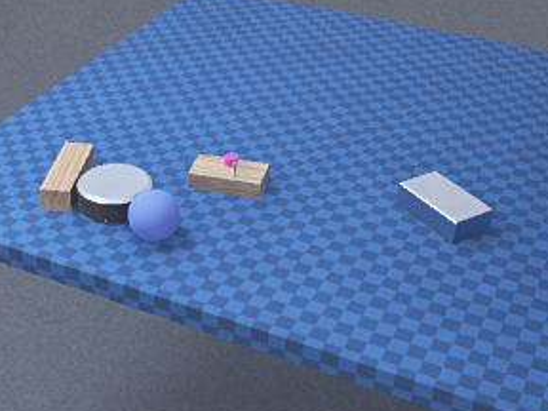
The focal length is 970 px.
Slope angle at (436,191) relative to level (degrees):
0
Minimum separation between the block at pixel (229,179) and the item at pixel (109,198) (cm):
5
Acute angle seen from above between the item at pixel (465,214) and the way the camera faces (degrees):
35
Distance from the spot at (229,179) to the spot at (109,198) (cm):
15
